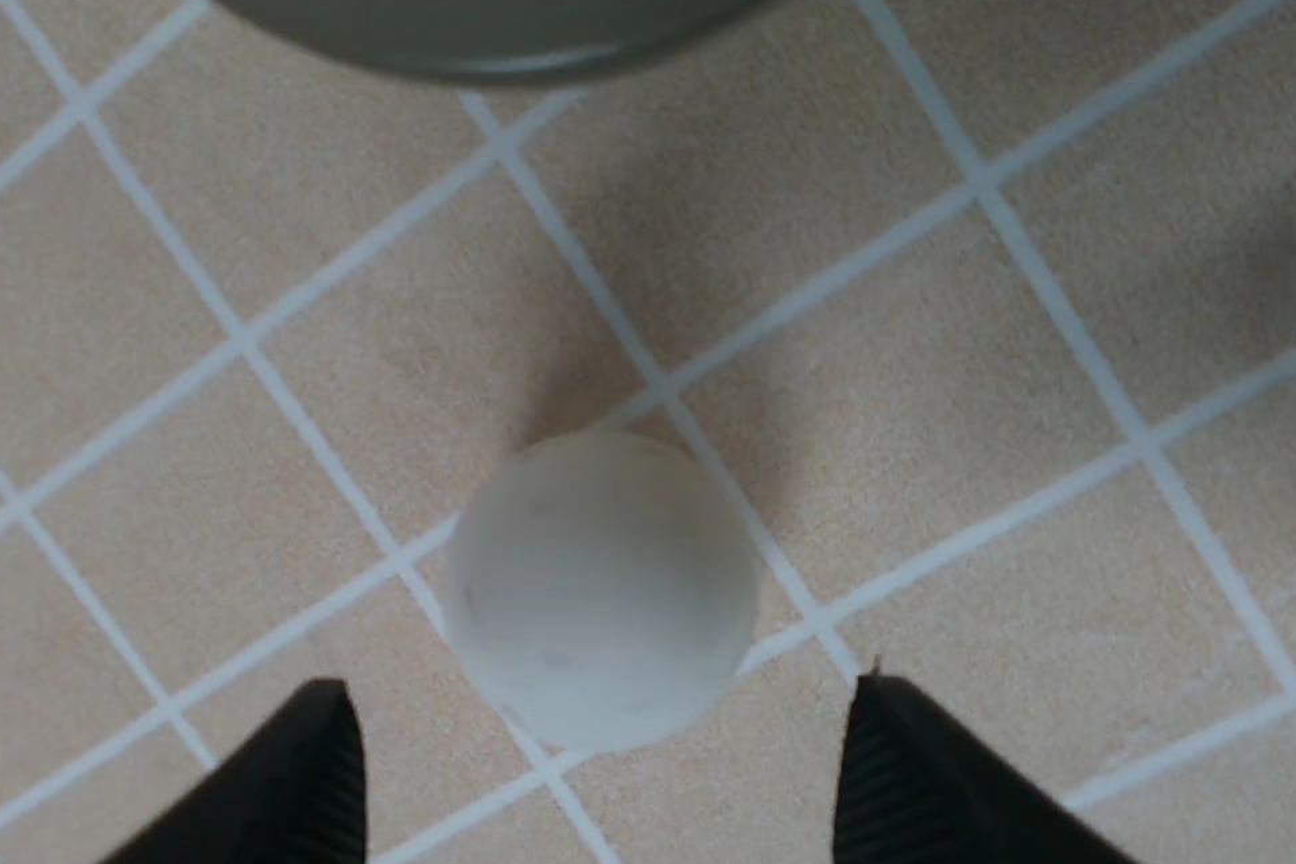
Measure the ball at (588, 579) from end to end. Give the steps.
Real size ≈ 3.7 cm
Endpoints: (496, 473), (703, 710)
Size in pixels = √((703 − 496)² + (710 − 473)²) = 315 px
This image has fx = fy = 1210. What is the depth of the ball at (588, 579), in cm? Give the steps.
Depth = focal length × real size ÷ size in pixels = 1210 × 3.7 ÷ 315 = 14.2 cm
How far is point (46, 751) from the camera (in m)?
0.20
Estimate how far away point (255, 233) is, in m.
0.17
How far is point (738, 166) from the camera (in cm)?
15.7
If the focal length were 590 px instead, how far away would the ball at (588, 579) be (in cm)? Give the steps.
Depth = focal length × real size ÷ size in pixels = 590 × 3.7 ÷ 315 = 6.9 cm
